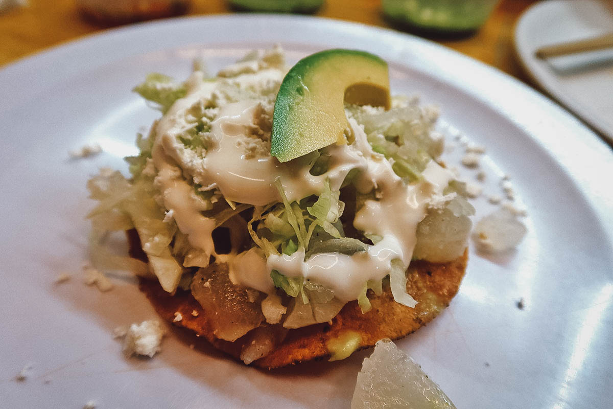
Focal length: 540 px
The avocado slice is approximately 30 millimeters in width.
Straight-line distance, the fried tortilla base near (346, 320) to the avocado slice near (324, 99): 83 millimeters.
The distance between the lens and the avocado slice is 200 millimeters.
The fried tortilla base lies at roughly 204 millimeters from the camera.
